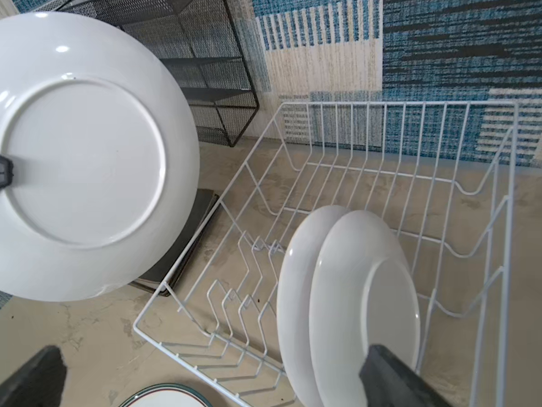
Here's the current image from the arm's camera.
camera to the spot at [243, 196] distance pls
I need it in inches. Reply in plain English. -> The spot at [243, 196] appears at a camera distance of 24.6 in.
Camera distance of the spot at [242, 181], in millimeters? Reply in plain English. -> The range from the camera to the spot at [242, 181] is 656 mm.
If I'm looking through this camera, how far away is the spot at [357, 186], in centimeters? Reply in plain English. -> The distance between the lens and the spot at [357, 186] is 58.1 cm.
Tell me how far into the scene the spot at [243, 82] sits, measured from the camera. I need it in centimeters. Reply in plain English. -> Measured from the camera, the spot at [243, 82] is 64.3 cm away.
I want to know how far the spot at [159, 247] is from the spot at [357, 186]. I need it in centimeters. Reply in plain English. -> Straight-line distance, the spot at [159, 247] to the spot at [357, 186]: 42.0 cm.
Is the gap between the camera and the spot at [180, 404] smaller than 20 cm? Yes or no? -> no
